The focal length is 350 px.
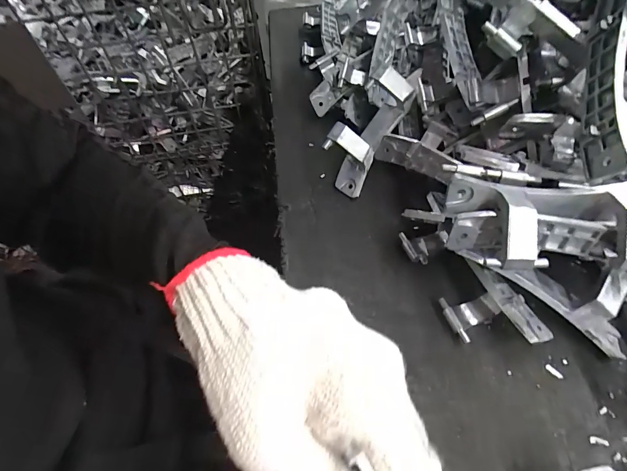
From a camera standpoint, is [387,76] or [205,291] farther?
[387,76]

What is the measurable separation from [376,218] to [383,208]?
14 mm

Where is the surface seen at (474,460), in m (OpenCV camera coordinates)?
(0.111, 0.156, 0.244)

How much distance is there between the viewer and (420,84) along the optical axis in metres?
0.354

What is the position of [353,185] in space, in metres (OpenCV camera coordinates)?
(0.043, -0.053, 0.374)

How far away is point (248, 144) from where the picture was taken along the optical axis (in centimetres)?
80.3

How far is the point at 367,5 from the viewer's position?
0.402 m

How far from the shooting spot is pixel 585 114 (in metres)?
0.241

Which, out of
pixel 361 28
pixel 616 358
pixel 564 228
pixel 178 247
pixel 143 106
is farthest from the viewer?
pixel 143 106

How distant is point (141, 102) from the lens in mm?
742

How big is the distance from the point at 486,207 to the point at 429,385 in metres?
0.142

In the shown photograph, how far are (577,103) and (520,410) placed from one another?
22.4 cm

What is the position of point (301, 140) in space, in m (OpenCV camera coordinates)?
(-0.015, -0.116, 0.429)

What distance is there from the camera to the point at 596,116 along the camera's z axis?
0.230m

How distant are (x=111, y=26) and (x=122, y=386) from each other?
909 millimetres

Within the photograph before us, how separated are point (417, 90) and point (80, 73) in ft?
2.515

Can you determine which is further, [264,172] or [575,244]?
[264,172]

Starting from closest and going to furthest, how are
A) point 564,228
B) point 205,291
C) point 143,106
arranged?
point 205,291, point 564,228, point 143,106

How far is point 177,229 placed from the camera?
0.196 m

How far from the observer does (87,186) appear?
22.7 cm

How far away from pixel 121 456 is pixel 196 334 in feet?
0.674

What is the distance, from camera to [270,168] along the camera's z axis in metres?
0.861

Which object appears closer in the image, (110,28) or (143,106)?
(143,106)
